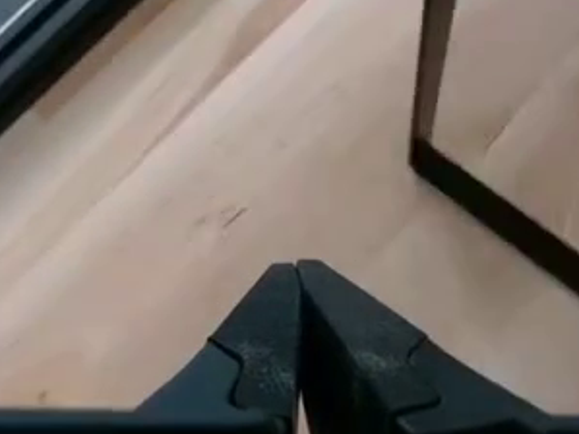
viewer distance to the spot at pixel (x=380, y=233): 21.0 centimetres.
nearest to cam (the spot at pixel (x=353, y=314)|the spot at pixel (x=310, y=146)): The spot at pixel (x=353, y=314).
distance the spot at pixel (x=504, y=330) to the spot at pixel (x=285, y=219): 7.6 centimetres.
depth at the spot at pixel (x=469, y=28): 22.5 centimetres.
the spot at pixel (x=504, y=330) depth value: 19.6 centimetres.
depth to the spot at pixel (x=285, y=219): 21.6 centimetres.
the spot at pixel (x=556, y=334) z-depth: 19.3 centimetres.
